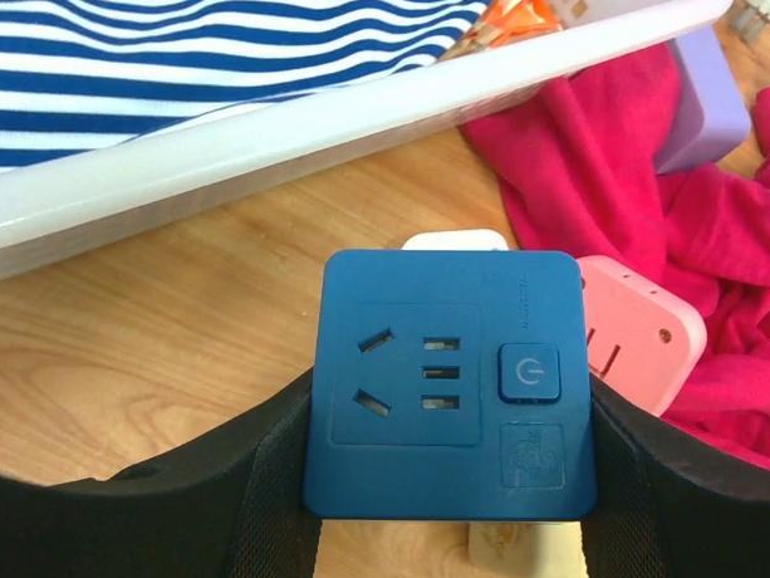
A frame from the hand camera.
If this photo were printed on clear film and viewed from the front, would the blue plug adapter at (452, 392) be on the right or left of the pink adapter at (645, 326)?
=> Left.
If the pink adapter at (645, 326) and the blue plug adapter at (452, 392) exchange spots in this image, where does the pink adapter at (645, 326) sit relative to the blue plug adapter at (452, 392), right or left?
=> Left.
Were the two exactly the same model, which would appear tinier in this gripper's view, the pink adapter at (645, 326) or the blue plug adapter at (452, 392)?
=> The pink adapter.
Stretching a string straight from the camera to each, which of the pink adapter at (645, 326) or the blue plug adapter at (452, 392) needs less string?
=> The blue plug adapter.
